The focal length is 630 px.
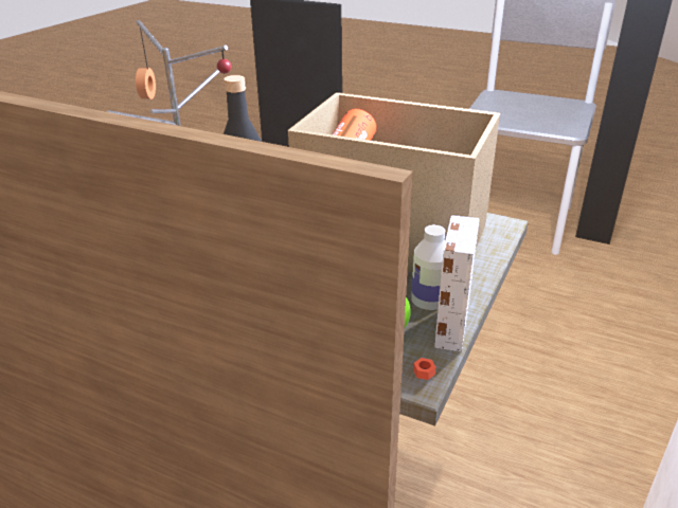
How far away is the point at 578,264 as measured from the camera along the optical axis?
2.27m

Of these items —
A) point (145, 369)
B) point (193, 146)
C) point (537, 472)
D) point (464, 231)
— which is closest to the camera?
point (193, 146)

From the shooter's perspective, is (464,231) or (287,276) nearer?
(287,276)

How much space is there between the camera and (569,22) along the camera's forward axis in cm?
227.1

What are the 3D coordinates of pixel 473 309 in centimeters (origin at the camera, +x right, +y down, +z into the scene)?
(20.6, 8.5, 96.0)

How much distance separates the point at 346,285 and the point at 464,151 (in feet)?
2.24

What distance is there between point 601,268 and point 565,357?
0.54 meters

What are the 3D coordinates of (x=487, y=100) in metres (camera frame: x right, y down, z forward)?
(0.575, -0.595, 2.411)

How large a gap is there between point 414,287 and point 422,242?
74 mm

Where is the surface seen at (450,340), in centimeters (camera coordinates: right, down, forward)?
(15.6, 12.0, 87.2)

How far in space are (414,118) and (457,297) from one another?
412mm

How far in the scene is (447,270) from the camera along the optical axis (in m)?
0.81

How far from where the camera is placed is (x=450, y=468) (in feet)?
4.99

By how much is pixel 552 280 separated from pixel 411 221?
1349 millimetres

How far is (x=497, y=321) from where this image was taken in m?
2.00

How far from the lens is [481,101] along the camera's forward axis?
240.1 centimetres

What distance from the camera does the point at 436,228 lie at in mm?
923

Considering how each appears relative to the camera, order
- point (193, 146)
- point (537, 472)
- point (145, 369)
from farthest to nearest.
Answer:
1. point (537, 472)
2. point (145, 369)
3. point (193, 146)

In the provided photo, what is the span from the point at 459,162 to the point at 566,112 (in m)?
1.57

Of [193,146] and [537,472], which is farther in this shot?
[537,472]

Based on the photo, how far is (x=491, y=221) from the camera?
3.900 feet

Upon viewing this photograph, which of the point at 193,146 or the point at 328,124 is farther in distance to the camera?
the point at 328,124

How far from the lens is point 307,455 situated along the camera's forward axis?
2.072 feet
